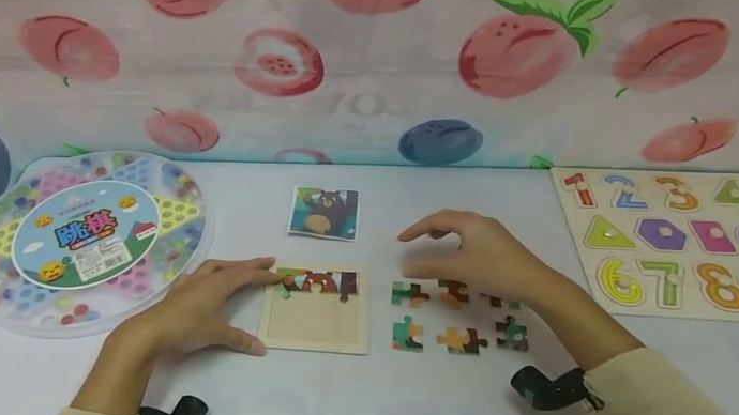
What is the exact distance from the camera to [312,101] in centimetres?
58.5

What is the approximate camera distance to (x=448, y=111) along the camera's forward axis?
1.972ft

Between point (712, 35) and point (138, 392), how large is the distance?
0.635m

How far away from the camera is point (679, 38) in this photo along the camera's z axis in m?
0.527

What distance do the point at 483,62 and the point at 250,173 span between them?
1.079 feet

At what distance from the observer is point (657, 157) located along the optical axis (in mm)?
690

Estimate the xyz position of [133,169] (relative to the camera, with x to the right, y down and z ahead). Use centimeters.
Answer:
(-31.1, -5.5, 64.1)

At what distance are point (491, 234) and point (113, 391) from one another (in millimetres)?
354

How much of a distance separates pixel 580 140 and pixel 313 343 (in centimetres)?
41.8

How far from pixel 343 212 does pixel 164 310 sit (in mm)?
267

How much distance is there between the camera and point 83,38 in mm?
487

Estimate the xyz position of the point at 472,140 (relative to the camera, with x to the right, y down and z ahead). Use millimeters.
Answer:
(124, -93, 651)

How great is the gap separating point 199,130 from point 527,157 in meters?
0.425

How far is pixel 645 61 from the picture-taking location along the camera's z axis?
55.0cm

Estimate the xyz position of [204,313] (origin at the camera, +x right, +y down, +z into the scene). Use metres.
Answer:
(-0.148, 0.105, 0.452)

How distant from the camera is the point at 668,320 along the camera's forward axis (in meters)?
0.578

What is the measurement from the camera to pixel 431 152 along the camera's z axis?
26.40 inches

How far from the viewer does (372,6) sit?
472 mm
